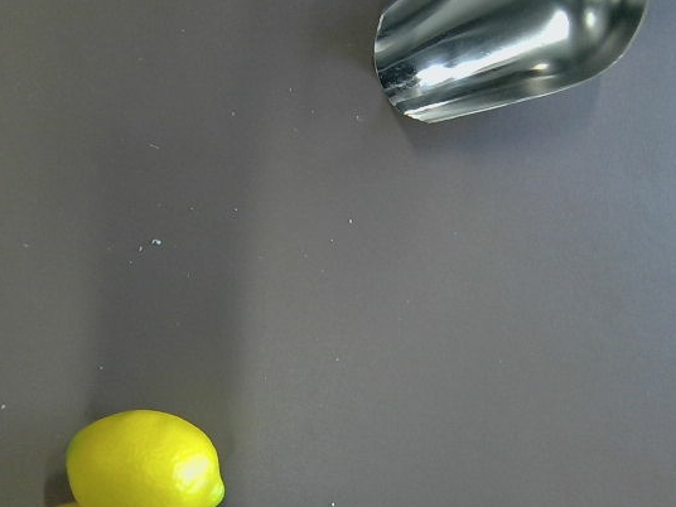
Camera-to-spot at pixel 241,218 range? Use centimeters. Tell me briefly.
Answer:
Depth: 35.6 cm.
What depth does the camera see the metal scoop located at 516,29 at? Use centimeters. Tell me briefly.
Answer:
Estimated at 32.6 cm.
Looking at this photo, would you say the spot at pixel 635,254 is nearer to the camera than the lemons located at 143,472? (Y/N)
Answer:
N
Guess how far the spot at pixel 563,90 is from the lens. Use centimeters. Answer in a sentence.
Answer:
It's roughly 35.2 cm from the lens.
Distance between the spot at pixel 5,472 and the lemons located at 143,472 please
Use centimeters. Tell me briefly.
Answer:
About 11.9 cm, straight-line.
